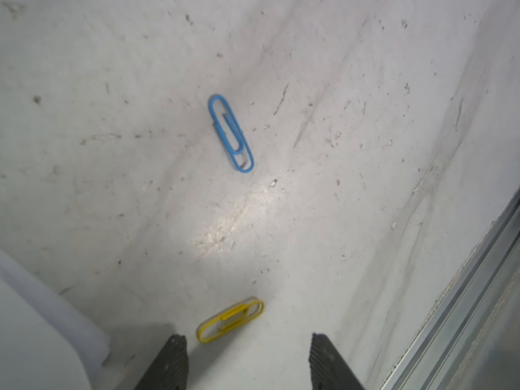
what correction lines the end effector up with the freed blue paperclip at (228,114)? horizontal and vertical
Left by 0.4 cm, then up by 6.7 cm
What advance is still needed to bring the fingertips level with the freed blue paperclip at (228,114)?
3.5 cm
fingertips—the yellow paperclip at (239,313) distance?
1.4 cm
